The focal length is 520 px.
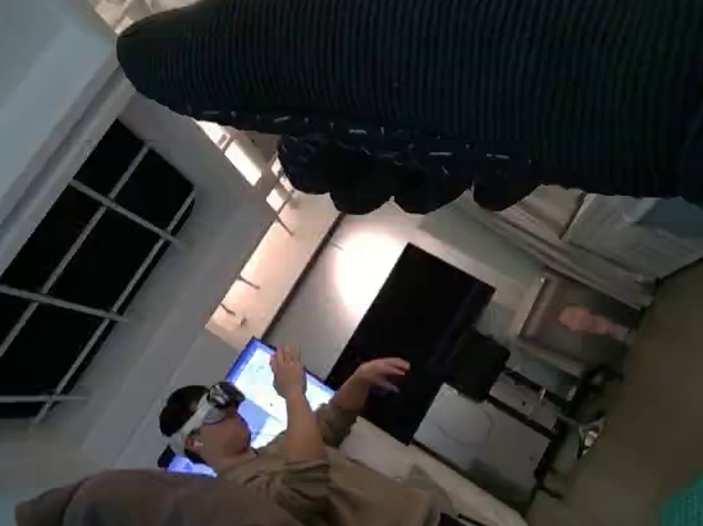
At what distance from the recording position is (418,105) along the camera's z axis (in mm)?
73

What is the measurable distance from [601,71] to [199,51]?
61 mm

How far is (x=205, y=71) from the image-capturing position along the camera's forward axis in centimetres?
8.5

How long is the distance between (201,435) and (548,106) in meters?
1.319

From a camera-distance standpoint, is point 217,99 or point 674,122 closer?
point 674,122

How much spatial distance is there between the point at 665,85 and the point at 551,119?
1.3 centimetres

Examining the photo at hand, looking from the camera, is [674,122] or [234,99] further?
[234,99]

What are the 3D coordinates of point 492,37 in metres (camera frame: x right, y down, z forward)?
(0.018, -0.029, 0.066)

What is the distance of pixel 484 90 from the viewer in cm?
6.8

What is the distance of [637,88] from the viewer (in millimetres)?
59

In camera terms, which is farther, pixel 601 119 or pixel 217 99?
pixel 217 99

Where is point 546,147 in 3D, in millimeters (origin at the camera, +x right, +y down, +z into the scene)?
(26, -15, 68)

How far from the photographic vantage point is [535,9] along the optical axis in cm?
6.4

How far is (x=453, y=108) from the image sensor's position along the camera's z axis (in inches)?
2.77

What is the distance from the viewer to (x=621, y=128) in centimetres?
6.2

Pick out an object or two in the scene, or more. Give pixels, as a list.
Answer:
- headset (222,397)

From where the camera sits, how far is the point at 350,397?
4.356 ft
